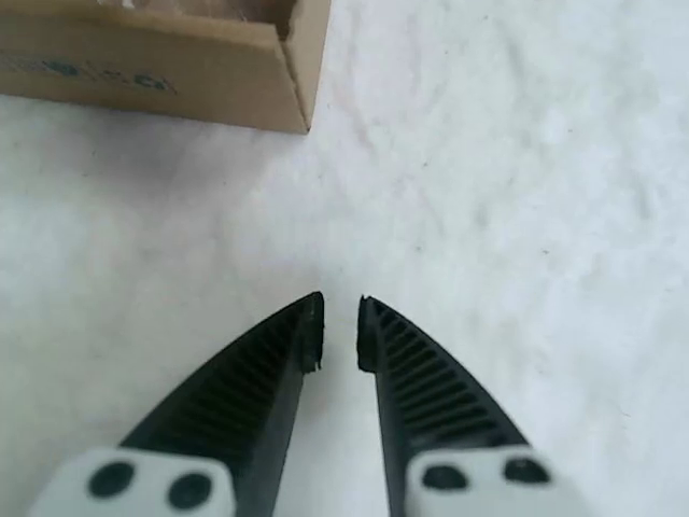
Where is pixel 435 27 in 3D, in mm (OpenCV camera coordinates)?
(27, -76, 160)

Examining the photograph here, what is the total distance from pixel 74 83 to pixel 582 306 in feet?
0.551

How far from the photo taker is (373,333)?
0.401 ft

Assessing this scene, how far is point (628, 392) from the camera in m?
0.146

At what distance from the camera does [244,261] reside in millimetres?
155

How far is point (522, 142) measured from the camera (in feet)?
0.508

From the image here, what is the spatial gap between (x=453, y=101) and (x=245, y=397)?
11.3 cm

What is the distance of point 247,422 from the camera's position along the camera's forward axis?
0.090 metres

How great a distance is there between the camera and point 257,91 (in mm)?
125

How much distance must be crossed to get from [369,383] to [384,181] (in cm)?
6.4

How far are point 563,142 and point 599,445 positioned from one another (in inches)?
3.65

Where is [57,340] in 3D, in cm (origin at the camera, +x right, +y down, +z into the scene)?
(-9.4, 2.6, 15.6)

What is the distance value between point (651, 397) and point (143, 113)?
0.183 m

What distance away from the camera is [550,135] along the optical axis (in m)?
0.155

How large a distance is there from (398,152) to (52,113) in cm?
11.7

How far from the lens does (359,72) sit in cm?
15.9

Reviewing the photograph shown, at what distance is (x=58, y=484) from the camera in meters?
0.071

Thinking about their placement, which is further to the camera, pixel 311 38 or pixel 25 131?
pixel 25 131

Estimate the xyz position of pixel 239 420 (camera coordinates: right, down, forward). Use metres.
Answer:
(-0.021, 0.030, 0.090)
